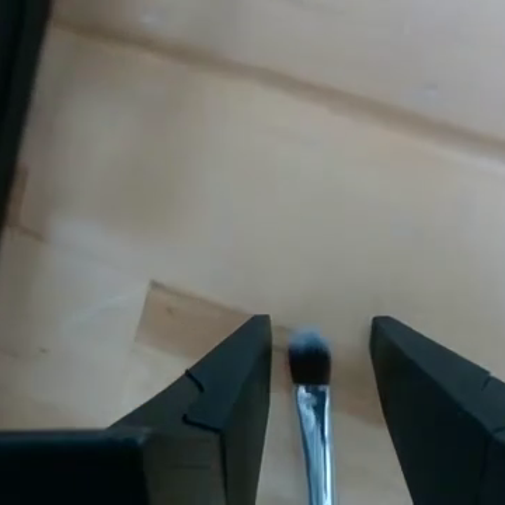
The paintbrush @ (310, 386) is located 1.3 centimetres from the end effector's fingertips.
